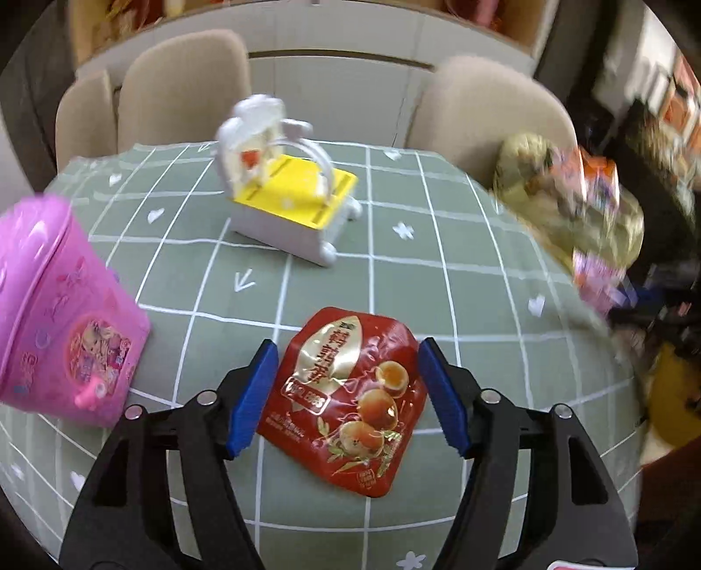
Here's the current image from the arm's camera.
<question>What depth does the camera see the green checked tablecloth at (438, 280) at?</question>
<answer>0.153 metres</answer>
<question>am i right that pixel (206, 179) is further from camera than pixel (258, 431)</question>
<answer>Yes</answer>
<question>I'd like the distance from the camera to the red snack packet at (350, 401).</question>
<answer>0.096 metres</answer>
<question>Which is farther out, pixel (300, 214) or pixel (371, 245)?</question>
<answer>Pixel (371, 245)</answer>
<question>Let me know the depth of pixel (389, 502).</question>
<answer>0.086 metres</answer>
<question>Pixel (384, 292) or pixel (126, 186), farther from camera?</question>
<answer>Pixel (126, 186)</answer>
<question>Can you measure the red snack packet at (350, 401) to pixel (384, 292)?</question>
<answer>0.066 metres</answer>
